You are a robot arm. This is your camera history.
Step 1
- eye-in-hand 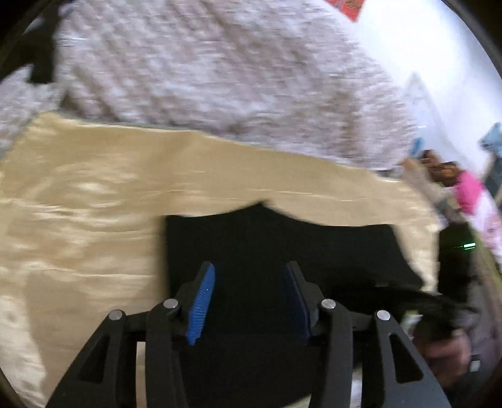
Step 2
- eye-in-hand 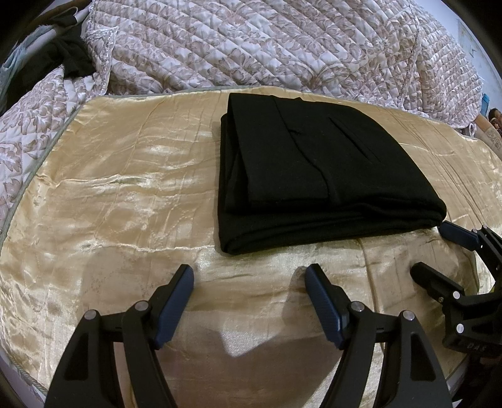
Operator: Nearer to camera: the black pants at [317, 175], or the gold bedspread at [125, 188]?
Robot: black pants
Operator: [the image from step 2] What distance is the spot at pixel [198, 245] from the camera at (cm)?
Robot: 12.7
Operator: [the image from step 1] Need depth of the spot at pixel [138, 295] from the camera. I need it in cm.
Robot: 13.2
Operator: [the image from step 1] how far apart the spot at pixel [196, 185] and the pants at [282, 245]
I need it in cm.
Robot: 13.9
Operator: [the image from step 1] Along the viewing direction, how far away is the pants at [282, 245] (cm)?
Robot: 22.0
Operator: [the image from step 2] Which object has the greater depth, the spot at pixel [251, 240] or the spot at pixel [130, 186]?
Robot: spot at pixel [130, 186]
